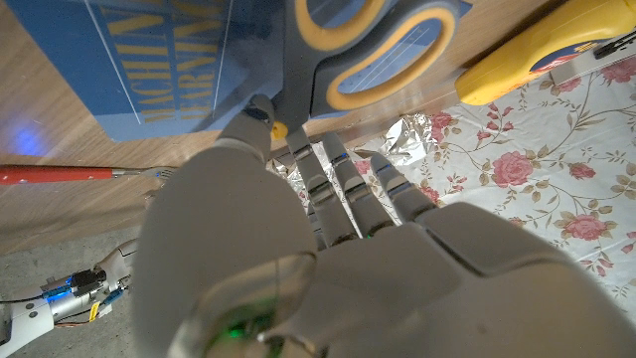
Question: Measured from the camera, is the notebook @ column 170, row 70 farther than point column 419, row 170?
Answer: No

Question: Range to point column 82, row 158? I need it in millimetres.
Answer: 230 mm

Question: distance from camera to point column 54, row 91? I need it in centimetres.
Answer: 14.0 cm

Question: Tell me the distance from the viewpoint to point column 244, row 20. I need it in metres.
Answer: 0.108 m

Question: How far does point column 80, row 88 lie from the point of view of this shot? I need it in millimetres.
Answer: 114 mm

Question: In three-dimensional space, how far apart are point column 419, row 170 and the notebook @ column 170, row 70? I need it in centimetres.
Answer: 65.8 cm

